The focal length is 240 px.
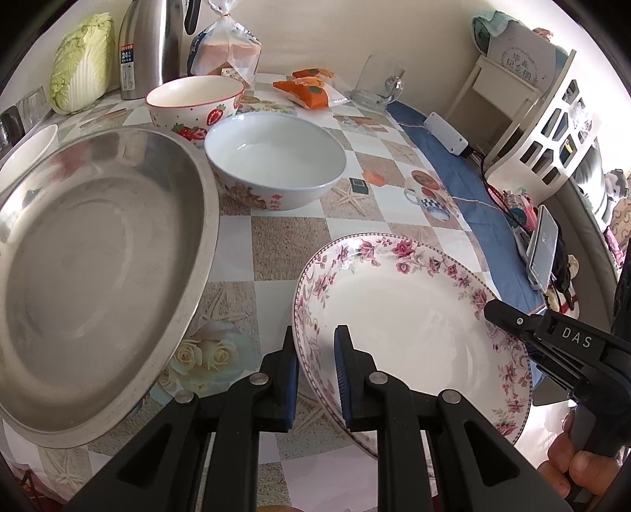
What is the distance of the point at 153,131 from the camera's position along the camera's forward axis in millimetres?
137

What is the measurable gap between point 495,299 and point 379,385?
153 millimetres

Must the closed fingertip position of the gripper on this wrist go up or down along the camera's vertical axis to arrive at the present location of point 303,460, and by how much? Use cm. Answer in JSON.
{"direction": "down", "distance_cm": 8.2}

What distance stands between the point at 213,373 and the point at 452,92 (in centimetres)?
80.6

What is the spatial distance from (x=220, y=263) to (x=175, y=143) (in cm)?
9.9

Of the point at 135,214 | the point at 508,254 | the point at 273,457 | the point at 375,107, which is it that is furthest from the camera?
the point at 375,107

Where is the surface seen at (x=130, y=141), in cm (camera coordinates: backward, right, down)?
(-13.6, -15.3, -10.8)

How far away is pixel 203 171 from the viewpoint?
129 millimetres

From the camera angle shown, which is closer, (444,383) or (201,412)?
(201,412)

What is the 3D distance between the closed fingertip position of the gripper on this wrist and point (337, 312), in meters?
0.028

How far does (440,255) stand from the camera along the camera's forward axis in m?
0.190

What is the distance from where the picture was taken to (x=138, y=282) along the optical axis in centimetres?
11.7

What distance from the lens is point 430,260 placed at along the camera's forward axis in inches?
7.51

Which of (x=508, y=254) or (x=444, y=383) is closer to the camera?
(x=444, y=383)

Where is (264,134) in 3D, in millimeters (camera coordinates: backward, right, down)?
(-201, -47, -130)

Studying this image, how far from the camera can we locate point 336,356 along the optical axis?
0.106 meters

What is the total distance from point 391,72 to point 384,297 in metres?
0.473

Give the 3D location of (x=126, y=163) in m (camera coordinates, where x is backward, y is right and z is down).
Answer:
(-0.143, -0.160, -0.091)

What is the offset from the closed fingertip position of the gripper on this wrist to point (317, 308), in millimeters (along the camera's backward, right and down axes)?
(-13, 2, -12)

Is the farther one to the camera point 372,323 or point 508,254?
point 508,254

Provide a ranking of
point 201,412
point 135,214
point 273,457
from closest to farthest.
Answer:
point 201,412
point 273,457
point 135,214

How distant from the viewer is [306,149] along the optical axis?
207 millimetres

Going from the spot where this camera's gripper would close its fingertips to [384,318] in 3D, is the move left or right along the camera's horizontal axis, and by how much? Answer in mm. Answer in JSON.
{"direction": "right", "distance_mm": 49}

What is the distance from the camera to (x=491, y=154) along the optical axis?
427 millimetres

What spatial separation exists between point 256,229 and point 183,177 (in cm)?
7.5

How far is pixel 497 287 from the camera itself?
25.1 centimetres

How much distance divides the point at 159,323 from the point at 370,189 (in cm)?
24.3
